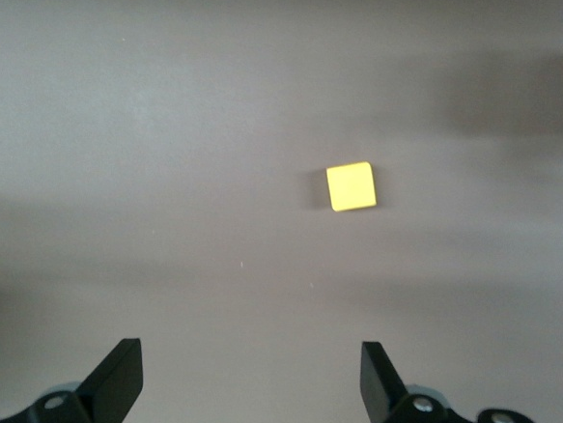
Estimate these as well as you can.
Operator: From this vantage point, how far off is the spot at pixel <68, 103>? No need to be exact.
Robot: 50 centimeters
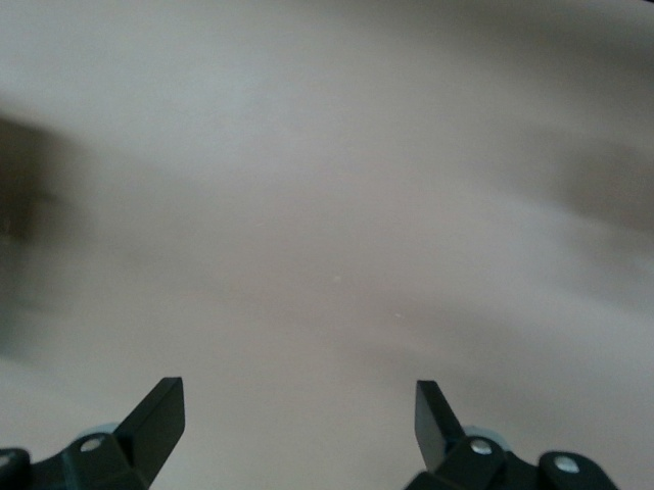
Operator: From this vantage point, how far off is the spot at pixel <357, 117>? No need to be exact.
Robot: 52 centimeters
